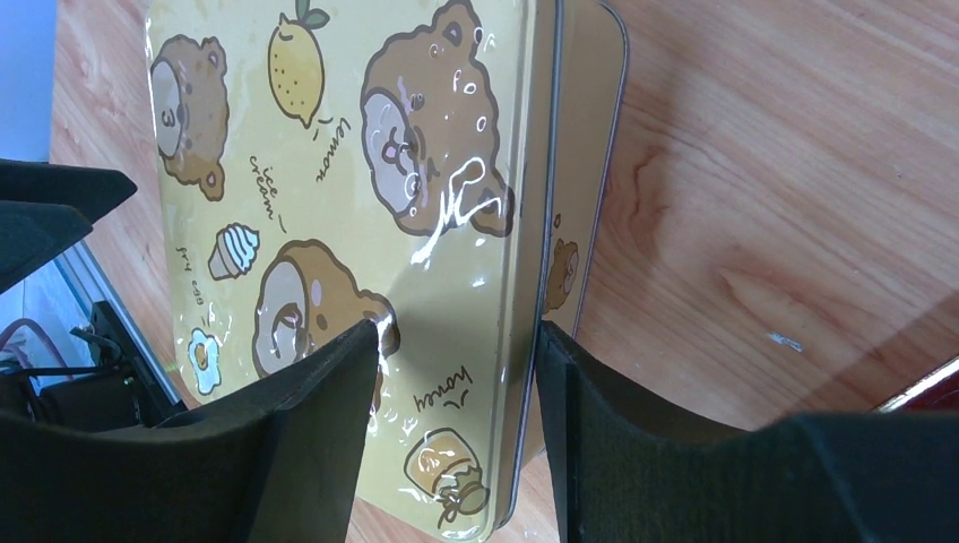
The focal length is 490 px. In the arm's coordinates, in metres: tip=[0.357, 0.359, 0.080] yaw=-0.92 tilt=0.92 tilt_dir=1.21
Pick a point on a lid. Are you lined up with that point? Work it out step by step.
Lid: at (351, 123)
Where the gripper would land if it went straight down: (455, 333)
Gap right in the picture ≈ -0.031 m
Gap up in the picture ≈ 0.064 m
Picture right, in the arm's axes = (cos(yaw), sin(yaw)) = (cos(-0.92), sin(-0.92)) = (0.606, -0.796)
Picture up, in the arm's axes = (-sin(yaw), cos(yaw)) = (0.796, 0.606)
Move = gap right × picture right + gap up × picture up = -0.031 × (0.606, -0.796) + 0.064 × (0.796, 0.606) = (0.032, 0.063) m
Goal = tip + move = (0.357, 0.359) + (0.032, 0.063) = (0.389, 0.422) m
Length of the move = √(0.032² + 0.063²) = 0.071 m
Lined up (within 0.02 m)? 0.071 ≥ 0.02, so no
